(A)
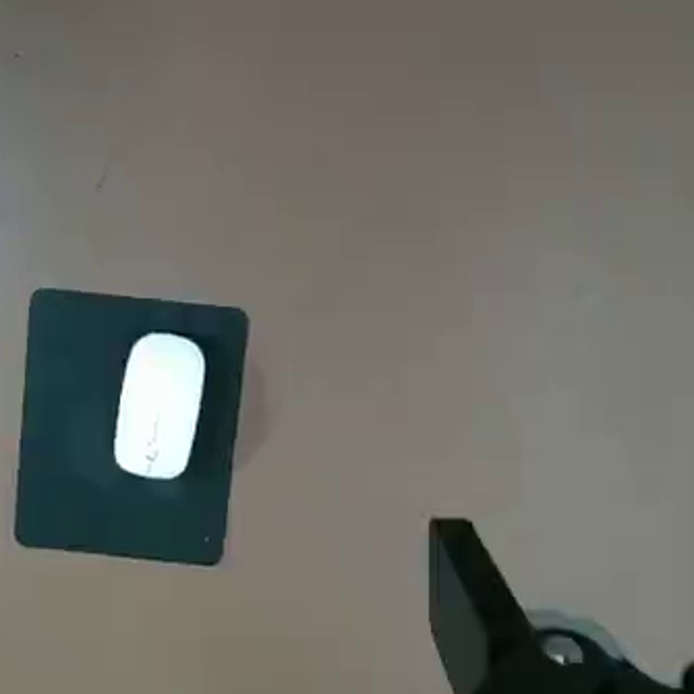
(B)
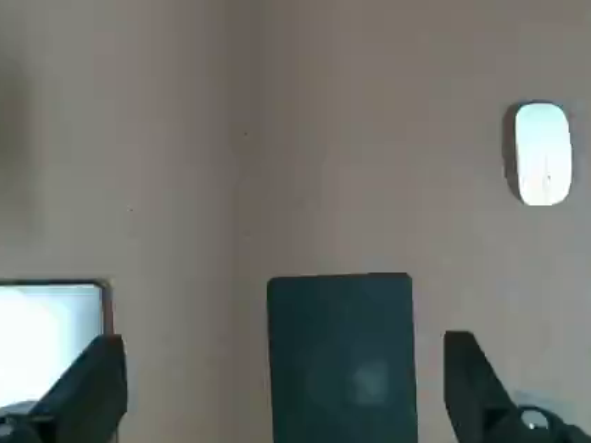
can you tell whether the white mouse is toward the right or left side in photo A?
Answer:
left
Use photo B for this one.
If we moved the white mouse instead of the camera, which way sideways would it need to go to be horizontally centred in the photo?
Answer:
left
